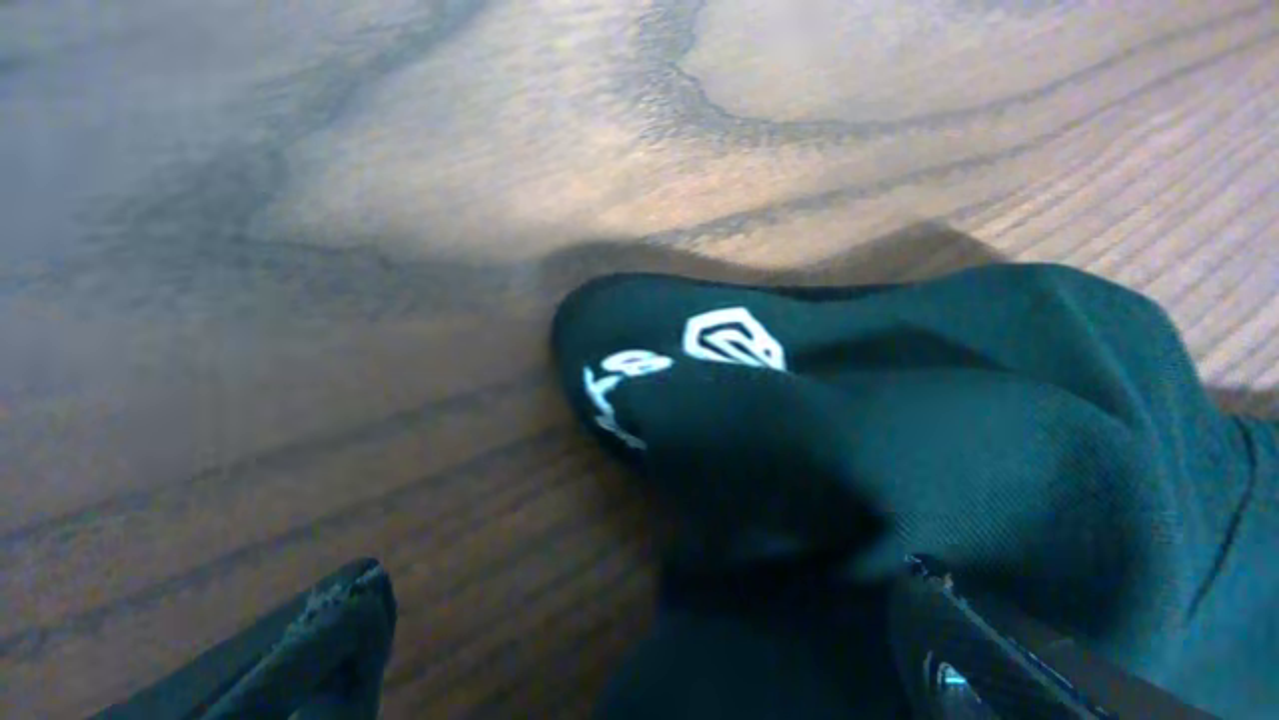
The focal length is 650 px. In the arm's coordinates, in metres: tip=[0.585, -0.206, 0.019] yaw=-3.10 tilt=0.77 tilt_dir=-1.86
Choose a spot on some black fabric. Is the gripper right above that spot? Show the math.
Black fabric: pixel (970, 421)
Spot straight below the gripper: (604, 581)
Gap right in the image ≈ 0.051 m
Gap up in the image ≈ 0.026 m
Image right, in the arm's axes = (cos(yaw), sin(yaw)) = (cos(-3.10), sin(-3.10)) = (-0.999, -0.042)
Image up, in the arm's axes = (-sin(yaw), cos(yaw)) = (0.042, -0.999)
Move = gap right × image right + gap up × image up = 0.051 × (-0.999, -0.042) + 0.026 × (0.042, -0.999) = (-0.050, -0.028) m
Target = tip + move = (0.585, -0.206) + (-0.050, -0.028) = (0.535, -0.234) m
Length of the move = √((-0.050)² + (-0.028)²) = 0.057 m
Lined up (within 0.02 m)? 0.057 ≥ 0.02, so no
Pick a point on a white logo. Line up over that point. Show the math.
White logo: pixel (726, 337)
Spot straight below the gripper: (604, 581)
Gap right in the image ≈ 0.018 m
Gap up in the image ≈ 0.042 m
Image right, in the arm's axes = (cos(yaw), sin(yaw)) = (cos(-3.10), sin(-3.10)) = (-0.999, -0.042)
Image up, in the arm's axes = (-sin(yaw), cos(yaw)) = (0.042, -0.999)
Move = gap right × image right + gap up × image up = 0.018 × (-0.999, -0.042) + 0.042 × (0.042, -0.999) = (-0.016, -0.043) m
Target = tip + move = (0.585, -0.206) + (-0.016, -0.043) = (0.569, -0.249) m
Length of the move = √((-0.016)² + (-0.043)²) = 0.046 m
Lined up before the move (within 0.02 m)? 0.046 ≥ 0.02, so no
